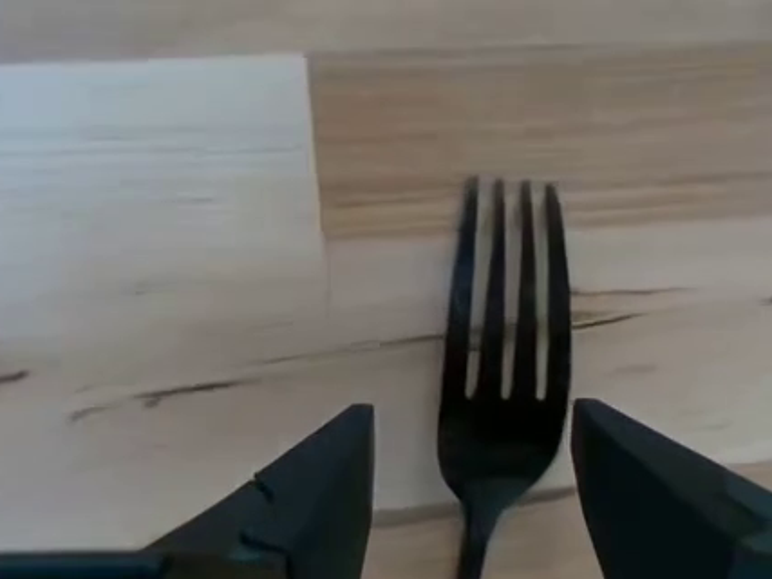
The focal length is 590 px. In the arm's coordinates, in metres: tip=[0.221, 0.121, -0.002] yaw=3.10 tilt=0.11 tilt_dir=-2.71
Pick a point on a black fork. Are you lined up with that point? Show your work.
Black fork: at (498, 391)
Going straight down, the gripper lands at: (469, 408)
Gap right in the picture ≈ 0.006 m
Gap up in the picture ≈ 0.003 m
Picture right, in the arm's axes = (cos(yaw), sin(yaw)) = (cos(3.10), sin(3.10)) = (-0.999, 0.042)
Picture up, in the arm's axes = (-sin(yaw), cos(yaw)) = (-0.042, -0.999)
Move = gap right × picture right + gap up × picture up = 0.006 × (-0.999, 0.042) + 0.003 × (-0.042, -0.999) = (-0.006, -0.003) m
Target = tip + move = (0.221, 0.121) + (-0.006, -0.003) = (0.215, 0.118) m
Length of the move = √((-0.006)² + (-0.003)²) = 0.007 m
Lined up (within 0.02 m)? 0.007 < 0.02, so yes
